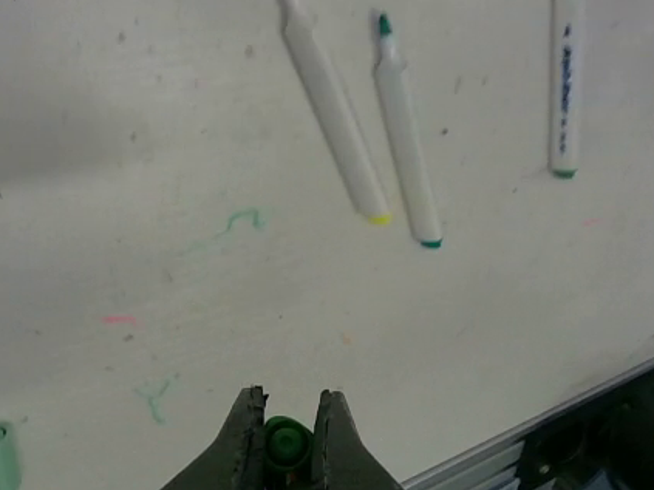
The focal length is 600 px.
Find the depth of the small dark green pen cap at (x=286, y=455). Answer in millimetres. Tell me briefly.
Around 123mm.

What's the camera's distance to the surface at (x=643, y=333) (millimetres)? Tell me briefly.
Around 482mm.

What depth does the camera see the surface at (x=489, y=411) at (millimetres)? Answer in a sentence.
I'd say 415mm.

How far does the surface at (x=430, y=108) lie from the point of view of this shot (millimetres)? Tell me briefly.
Roughly 260mm.

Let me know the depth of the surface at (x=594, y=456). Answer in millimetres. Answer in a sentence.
That's 481mm.

